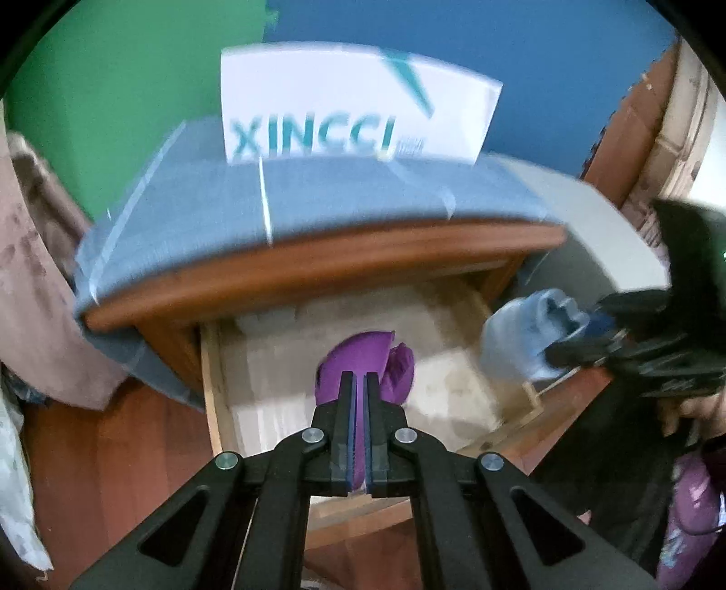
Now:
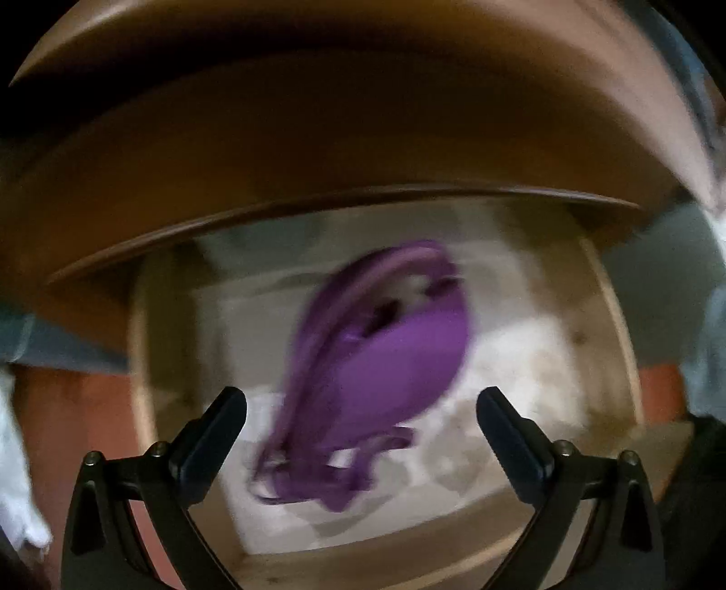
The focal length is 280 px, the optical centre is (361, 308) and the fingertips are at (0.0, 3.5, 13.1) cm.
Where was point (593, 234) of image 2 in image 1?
[480, 288]
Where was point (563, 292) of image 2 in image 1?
[469, 331]
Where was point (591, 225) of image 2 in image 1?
[478, 283]
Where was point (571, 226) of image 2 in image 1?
[465, 286]
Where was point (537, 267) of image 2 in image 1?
[448, 318]
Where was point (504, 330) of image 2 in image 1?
[424, 360]
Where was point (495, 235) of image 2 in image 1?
[417, 302]
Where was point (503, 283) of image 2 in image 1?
[423, 331]
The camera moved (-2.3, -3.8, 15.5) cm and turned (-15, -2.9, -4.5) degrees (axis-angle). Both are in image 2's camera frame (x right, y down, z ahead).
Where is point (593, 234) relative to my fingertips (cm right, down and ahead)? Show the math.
Same point in image 1: (480, 288)
Lens distortion: too large to triangulate
Depth ≈ 18.4 cm
Right of the camera ≈ 21.3 cm
Down from the camera ≈ -6.8 cm
From the fingertips = (right, down, depth) − fingertips = (21.3, -6.8, 18.4) − (0.0, 3.5, 13.1) = (21.3, -10.3, 5.3) cm
Between the fingers? no
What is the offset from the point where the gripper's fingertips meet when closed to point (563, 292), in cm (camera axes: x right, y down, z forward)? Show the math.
Same point in image 1: (469, 331)
Lens distortion: too large to triangulate
Depth ≈ 23.0 cm
Right of the camera ≈ 20.5 cm
Down from the camera ≈ -1.5 cm
From the fingertips = (right, down, depth) − fingertips = (20.5, -1.5, 23.0) − (0.0, 3.5, 13.1) = (20.5, -5.0, 9.9) cm
Between the fingers? no
